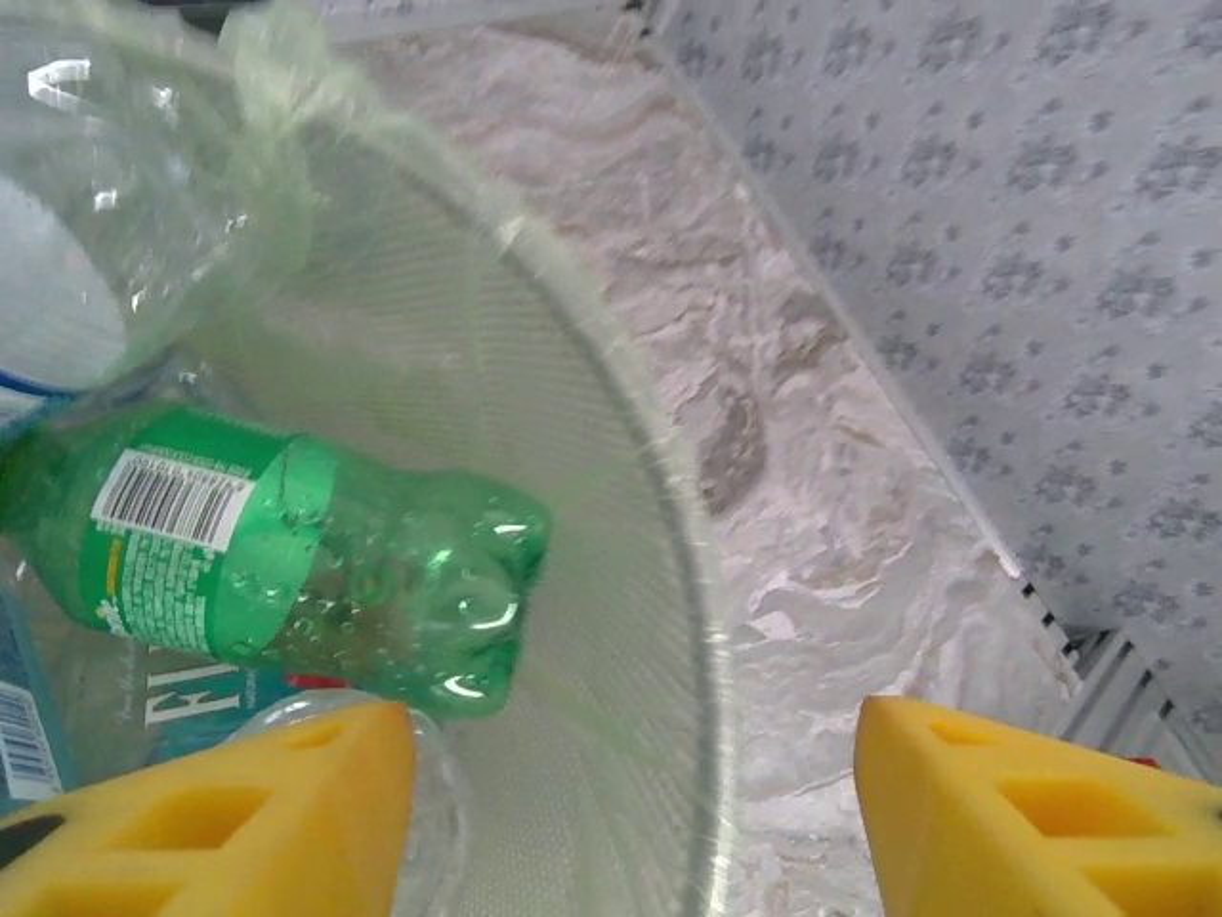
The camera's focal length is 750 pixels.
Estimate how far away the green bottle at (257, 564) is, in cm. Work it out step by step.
Actual size ≈ 5.6 cm
Endpoints: (232, 664), (291, 434)
Apparent size = sqrt((291 - 232)^2 + (664 - 434)^2) = 237 px
Depth = focal length * actual size / apparent size = 750 * 5.6 / 237 = 17.7 cm
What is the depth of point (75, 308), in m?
0.139
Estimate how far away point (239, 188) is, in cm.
16.3
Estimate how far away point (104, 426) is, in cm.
17.5
